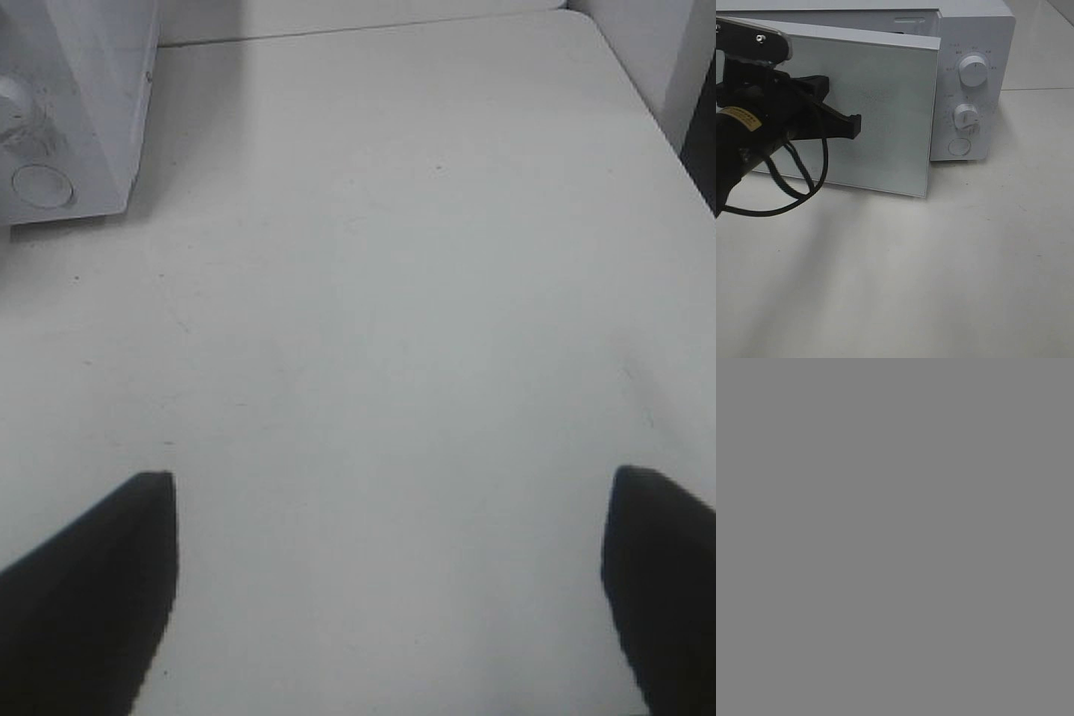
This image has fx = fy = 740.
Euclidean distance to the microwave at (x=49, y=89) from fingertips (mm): 408
